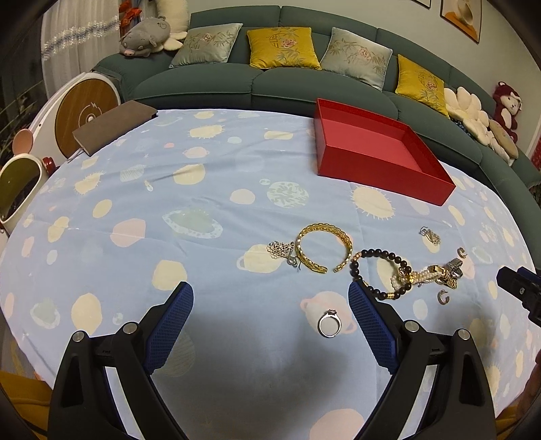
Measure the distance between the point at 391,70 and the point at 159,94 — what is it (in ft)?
4.64

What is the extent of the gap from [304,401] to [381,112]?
1.05 metres

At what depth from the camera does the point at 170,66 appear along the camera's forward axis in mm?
950

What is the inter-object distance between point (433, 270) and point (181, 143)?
1.363 ft

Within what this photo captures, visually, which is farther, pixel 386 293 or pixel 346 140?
pixel 346 140

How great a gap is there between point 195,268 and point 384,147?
42.4 centimetres

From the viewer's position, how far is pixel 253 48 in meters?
0.92

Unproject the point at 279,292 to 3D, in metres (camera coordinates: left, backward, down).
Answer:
(-0.007, -0.175, 0.056)

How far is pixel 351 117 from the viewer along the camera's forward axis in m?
0.41

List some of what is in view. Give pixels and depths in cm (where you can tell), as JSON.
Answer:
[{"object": "dark bead bracelet", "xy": [379, 271]}, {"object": "gold cuff bracelet", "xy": [321, 247]}, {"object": "silver charm", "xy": [281, 250], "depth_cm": 20.0}, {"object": "silver ring", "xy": [330, 324]}, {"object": "brown notebook", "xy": [112, 127], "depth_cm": 34.2}]

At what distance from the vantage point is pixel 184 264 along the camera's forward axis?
0.596 ft

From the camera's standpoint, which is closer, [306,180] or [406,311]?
[406,311]

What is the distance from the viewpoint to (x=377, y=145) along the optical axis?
378 millimetres

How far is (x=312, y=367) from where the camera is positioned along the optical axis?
13.5 centimetres

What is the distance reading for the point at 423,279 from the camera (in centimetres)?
17.7

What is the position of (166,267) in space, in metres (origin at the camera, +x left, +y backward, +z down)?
(0.098, -0.176, 0.038)

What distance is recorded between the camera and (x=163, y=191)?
241 mm

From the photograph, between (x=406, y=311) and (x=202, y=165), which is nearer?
(x=406, y=311)
